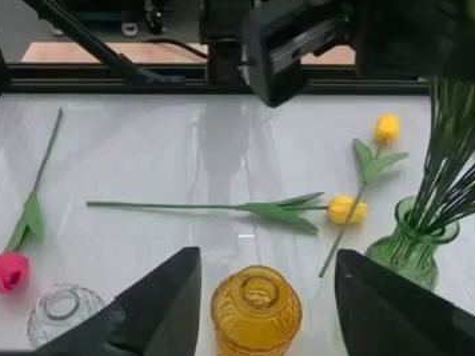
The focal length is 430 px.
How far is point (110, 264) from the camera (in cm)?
45.2
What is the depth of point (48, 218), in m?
0.494
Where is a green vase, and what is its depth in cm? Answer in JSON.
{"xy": [402, 251], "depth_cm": 32.5}
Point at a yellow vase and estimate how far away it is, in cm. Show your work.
Pixel: (256, 308)
Endpoints: (215, 329), (300, 315)
Apparent size = √((300 - 215)² + (329 - 315)²) = 86 px
Physical size ≈ 6.6 cm
Depth = focal length · physical size / apparent size = 430 · 6.6 / 86 = 33.0 cm
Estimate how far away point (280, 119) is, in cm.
65.5
